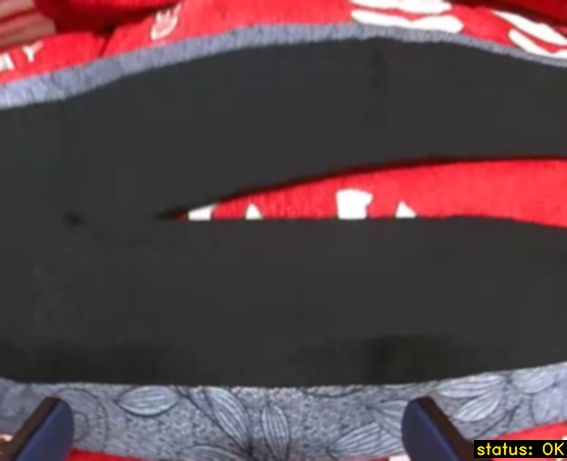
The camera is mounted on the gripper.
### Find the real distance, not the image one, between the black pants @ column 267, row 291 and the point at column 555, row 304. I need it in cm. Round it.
22 cm

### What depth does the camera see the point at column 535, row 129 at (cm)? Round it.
29 cm

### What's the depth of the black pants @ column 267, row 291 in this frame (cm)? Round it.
25 cm

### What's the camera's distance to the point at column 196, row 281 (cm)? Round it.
26 cm

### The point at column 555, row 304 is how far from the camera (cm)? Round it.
24 cm

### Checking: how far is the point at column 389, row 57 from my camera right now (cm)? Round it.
31 cm

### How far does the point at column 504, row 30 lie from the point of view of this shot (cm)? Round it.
35 cm

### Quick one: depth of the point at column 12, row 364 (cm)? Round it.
24 cm

